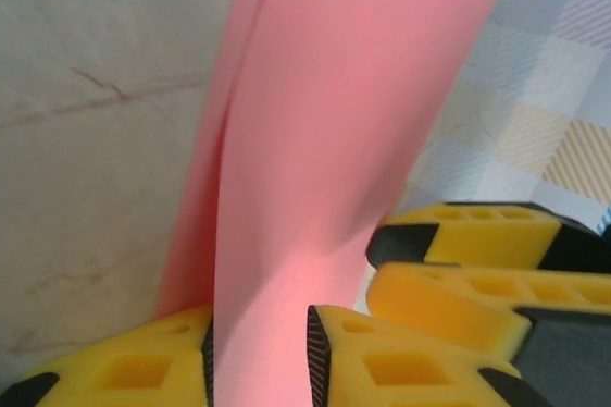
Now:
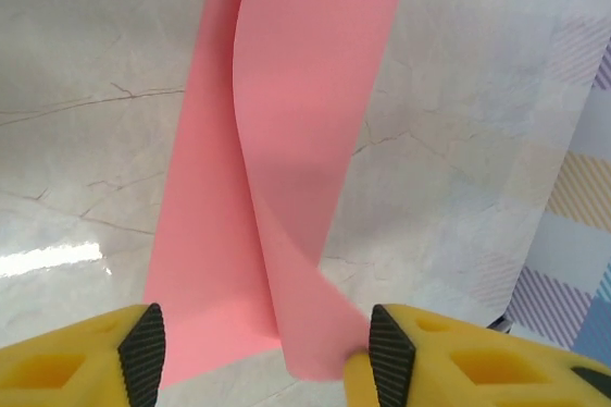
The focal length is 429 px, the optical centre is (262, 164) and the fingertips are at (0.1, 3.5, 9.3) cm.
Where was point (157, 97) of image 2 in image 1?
[175, 94]
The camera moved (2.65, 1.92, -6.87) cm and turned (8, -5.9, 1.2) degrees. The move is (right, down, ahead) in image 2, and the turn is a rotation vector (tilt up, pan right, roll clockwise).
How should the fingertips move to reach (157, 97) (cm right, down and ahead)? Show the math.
Match in image 1: (175, 94)
Lens distortion: small
Corrected for the turn = (175, 94) rotated by (-8, 5.9, -1.2) degrees = (220, 156)
Shift in x = 220 − 157 = 63 px
Pixels from centre = 220 − 262 = -42 px
Depth = (focal length × move right − pixels from centre × move ahead) ÷ shift = (429 × 2.65 − (-42) × (-6.87)) ÷ 63 = (1136.85 − 288.54) ÷ 63 = 848.31 ÷ 63 = 13.5 cm
Right of the camera = (x − centre x) × depth ÷ focal length = (157 − 262) × 13.5 ÷ 429 = -3.3 cm
Down from the camera = (y − centre y) × depth ÷ focal length = (97 − 164) × 13.5 ÷ 429 = -2.1 cm
Offset = (right, down, depth) − fingertips = (-3.3, -2.1, 13.5) − (0.1, 3.5, 9.3) = (-3.4, -5.6, 4.2) cm
Would the fingertips close on that exact spot? no
